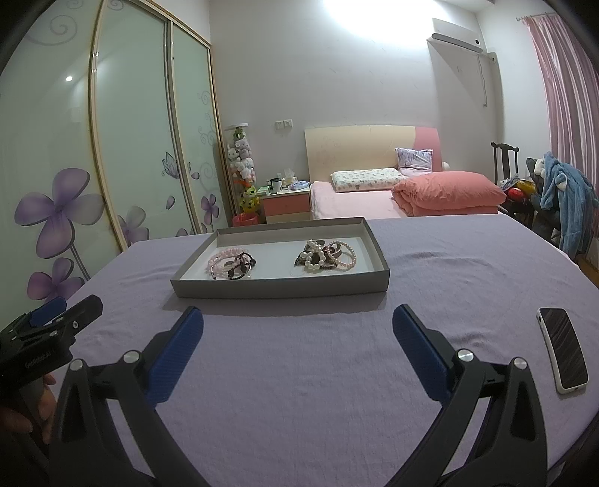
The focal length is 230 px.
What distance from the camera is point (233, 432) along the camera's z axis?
14.1cm

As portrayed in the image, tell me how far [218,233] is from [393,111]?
2.296 m

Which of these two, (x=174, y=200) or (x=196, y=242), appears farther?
(x=174, y=200)

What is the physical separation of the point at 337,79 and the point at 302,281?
92.25 inches

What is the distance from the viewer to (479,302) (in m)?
0.230

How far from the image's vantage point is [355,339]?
22.8 centimetres

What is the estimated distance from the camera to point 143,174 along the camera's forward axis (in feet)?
3.493

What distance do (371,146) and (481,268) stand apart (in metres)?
2.088

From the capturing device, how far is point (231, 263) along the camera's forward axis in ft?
1.322

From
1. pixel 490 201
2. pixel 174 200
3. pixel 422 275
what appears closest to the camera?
pixel 422 275

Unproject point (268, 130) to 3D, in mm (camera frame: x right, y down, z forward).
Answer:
(-301, -1150, 2119)

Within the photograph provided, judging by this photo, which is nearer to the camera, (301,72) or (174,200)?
(174,200)

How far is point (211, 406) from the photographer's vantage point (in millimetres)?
164

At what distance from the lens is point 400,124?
1.998 m

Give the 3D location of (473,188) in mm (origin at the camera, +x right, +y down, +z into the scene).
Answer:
(1033, -328, 1047)

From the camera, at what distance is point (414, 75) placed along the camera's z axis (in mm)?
1733

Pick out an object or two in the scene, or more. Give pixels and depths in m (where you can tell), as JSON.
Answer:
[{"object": "tray", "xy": [284, 289], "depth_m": 0.297}, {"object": "table", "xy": [299, 374], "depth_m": 0.197}, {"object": "phone", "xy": [563, 348]}, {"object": "bed", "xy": [374, 194], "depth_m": 1.726}]

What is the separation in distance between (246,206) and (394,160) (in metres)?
1.569
